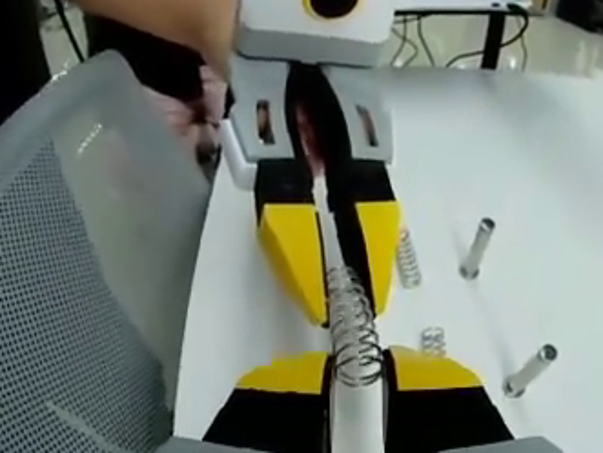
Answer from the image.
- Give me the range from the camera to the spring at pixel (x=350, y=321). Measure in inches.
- 5.3 inches.
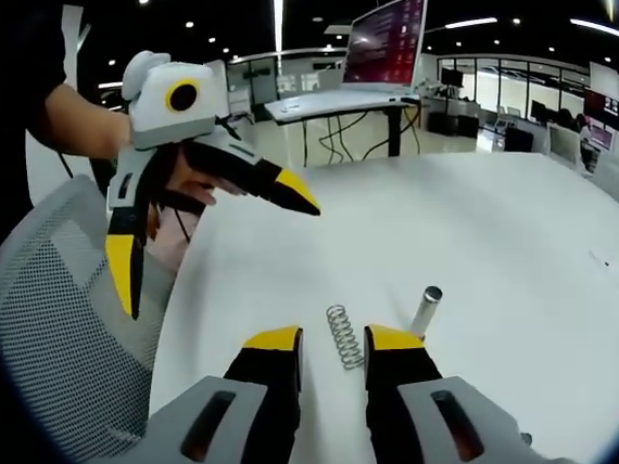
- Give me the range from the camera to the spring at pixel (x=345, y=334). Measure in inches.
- 6.3 inches.
